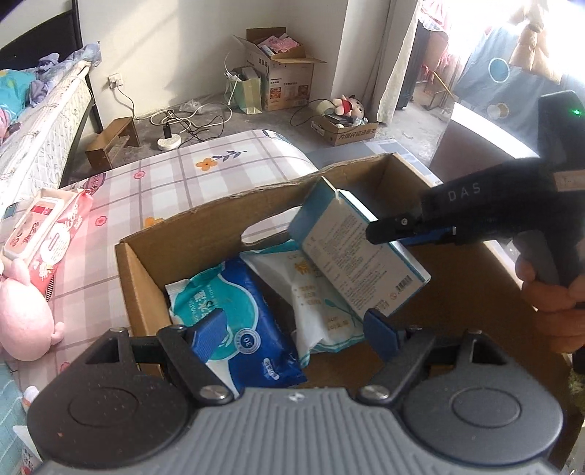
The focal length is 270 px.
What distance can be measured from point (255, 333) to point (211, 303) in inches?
1.76

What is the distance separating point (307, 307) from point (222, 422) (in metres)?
0.173

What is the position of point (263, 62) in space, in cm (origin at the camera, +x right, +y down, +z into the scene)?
(-17.0, -101.2, 122.7)

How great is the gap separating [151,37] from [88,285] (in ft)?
5.049

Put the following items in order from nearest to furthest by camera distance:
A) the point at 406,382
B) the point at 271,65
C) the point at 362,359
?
1. the point at 406,382
2. the point at 362,359
3. the point at 271,65

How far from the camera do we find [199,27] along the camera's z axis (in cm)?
110.1

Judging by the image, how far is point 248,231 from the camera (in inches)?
10.05

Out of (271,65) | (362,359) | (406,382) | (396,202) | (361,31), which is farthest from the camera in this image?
(271,65)

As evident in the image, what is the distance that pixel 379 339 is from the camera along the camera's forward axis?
0.366 feet

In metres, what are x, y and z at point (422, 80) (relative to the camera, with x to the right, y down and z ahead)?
(1.070, -1.415, 1.796)

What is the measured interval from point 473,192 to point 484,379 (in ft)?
0.409

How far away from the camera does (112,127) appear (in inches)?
38.91

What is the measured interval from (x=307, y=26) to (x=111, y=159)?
124.1 centimetres

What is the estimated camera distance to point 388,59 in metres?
1.115

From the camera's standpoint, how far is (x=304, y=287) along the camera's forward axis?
231 mm

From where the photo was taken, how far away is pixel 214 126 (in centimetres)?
128.6

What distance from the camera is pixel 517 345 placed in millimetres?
185

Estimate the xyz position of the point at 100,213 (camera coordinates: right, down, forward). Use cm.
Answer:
(-27.8, -5.1, 31.5)

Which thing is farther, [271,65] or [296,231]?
[271,65]

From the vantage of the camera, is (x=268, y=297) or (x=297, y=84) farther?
(x=297, y=84)

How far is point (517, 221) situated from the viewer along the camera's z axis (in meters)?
0.125

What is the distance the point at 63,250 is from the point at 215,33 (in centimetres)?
156.5
